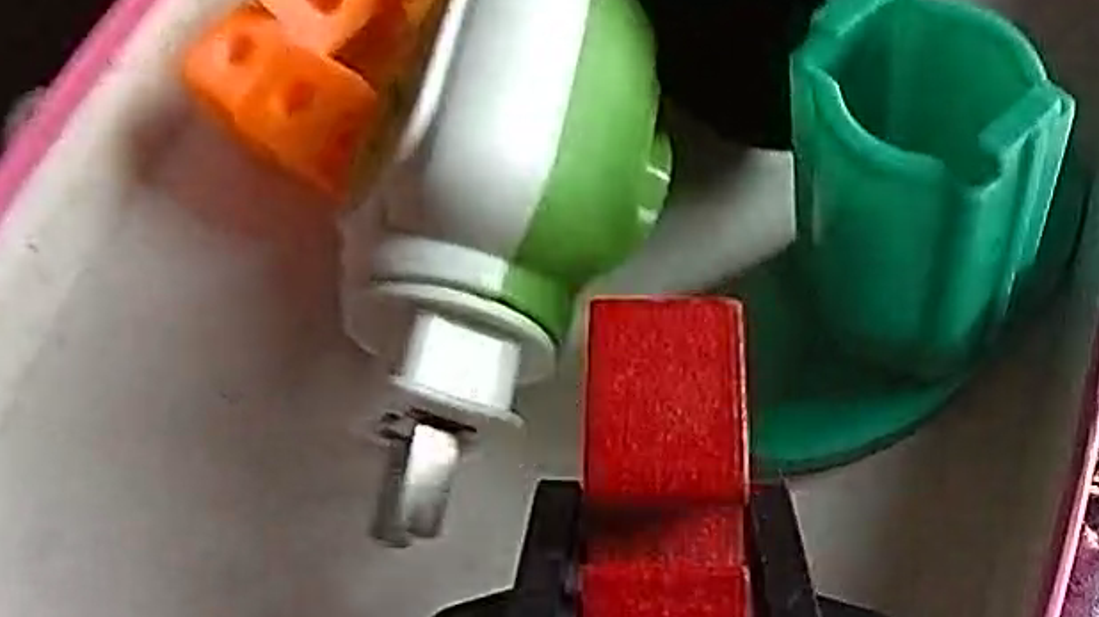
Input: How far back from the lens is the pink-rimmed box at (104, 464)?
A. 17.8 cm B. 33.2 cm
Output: A. 17.8 cm
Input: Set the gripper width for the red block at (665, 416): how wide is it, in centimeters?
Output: 1.6 cm
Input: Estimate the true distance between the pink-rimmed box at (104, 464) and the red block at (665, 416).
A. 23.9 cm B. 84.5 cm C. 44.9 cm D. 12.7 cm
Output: D. 12.7 cm
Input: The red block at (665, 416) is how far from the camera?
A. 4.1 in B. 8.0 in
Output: A. 4.1 in
